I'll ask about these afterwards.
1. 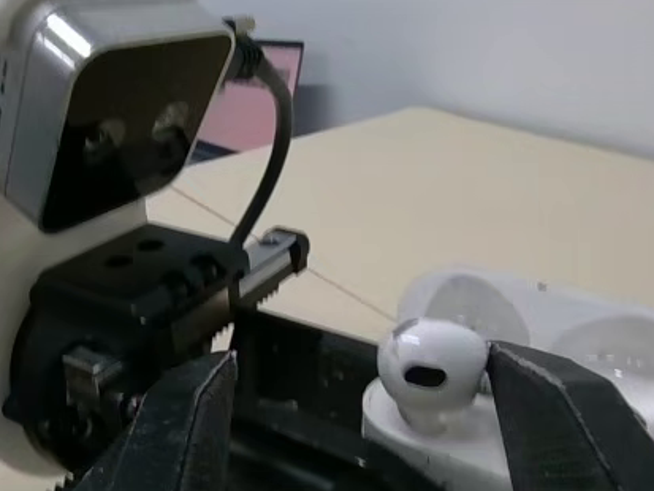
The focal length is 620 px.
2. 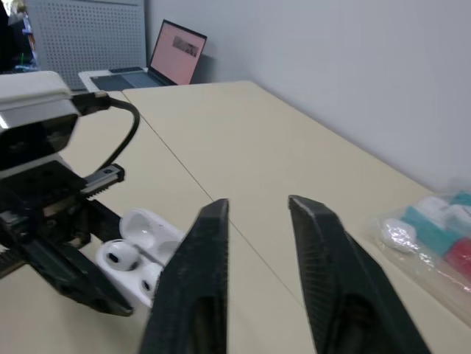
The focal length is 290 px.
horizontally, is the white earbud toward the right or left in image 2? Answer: Left.
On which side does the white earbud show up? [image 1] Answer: Right.
